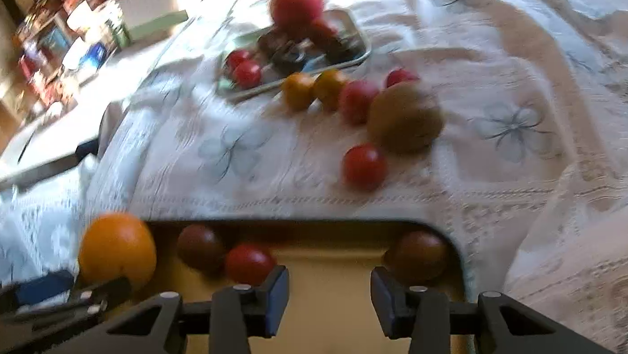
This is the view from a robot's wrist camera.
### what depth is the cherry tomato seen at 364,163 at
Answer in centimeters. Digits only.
24.4

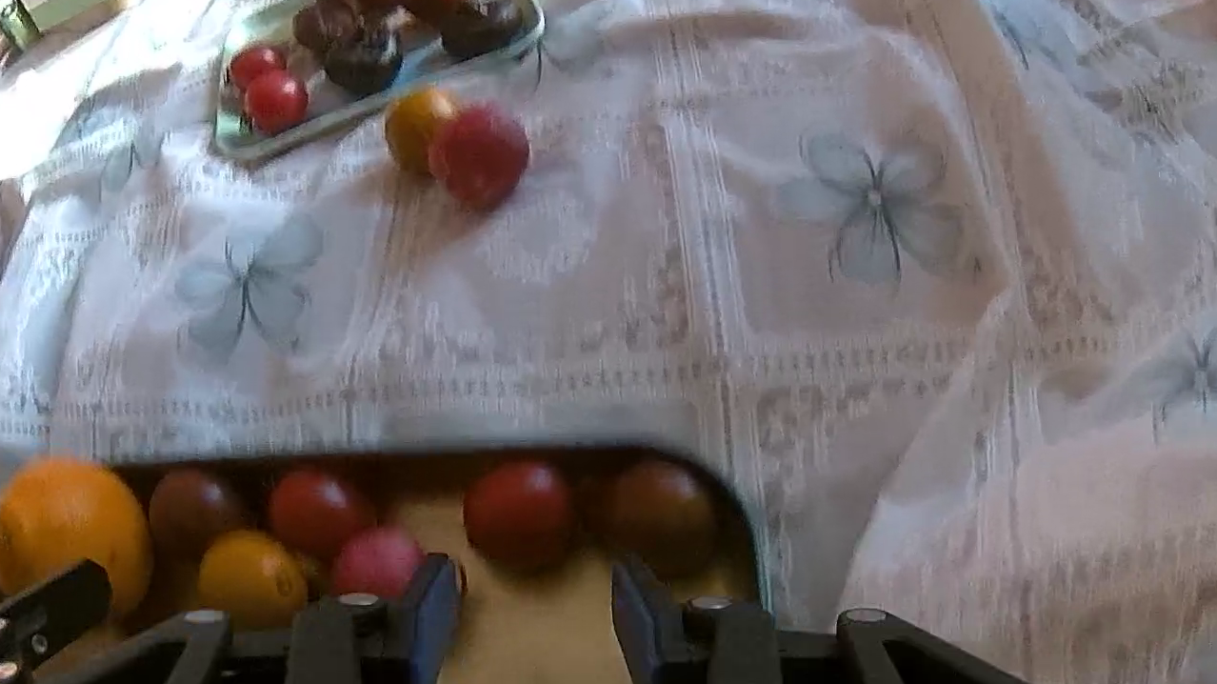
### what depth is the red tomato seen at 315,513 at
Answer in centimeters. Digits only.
21.6

